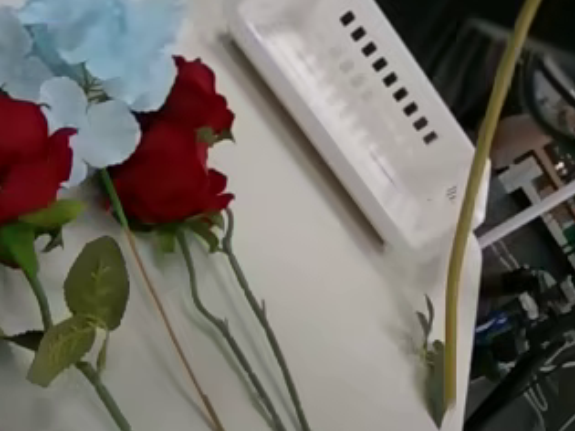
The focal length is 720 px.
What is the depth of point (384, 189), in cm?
94.6
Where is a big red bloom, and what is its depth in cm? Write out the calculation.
Location: (168, 174)
Opposite edges: (150, 122), (183, 219)
Apparent size = sqrt((183 - 150)**2 + (219 - 122)**2) = 102 px
True size ~ 6.6 cm
Depth = focal length * true size / apparent size = 720 * 6.6 / 102 = 46.6 cm
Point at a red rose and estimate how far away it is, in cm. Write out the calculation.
Location: (20, 148)
Opposite edges: (0, 94), (0, 223)
Apparent size = 223 - 94 = 129 px
True size ~ 6.2 cm
Depth = focal length * true size / apparent size = 720 * 6.2 / 129 = 34.6 cm
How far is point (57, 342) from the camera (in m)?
0.324
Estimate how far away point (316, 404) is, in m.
0.569
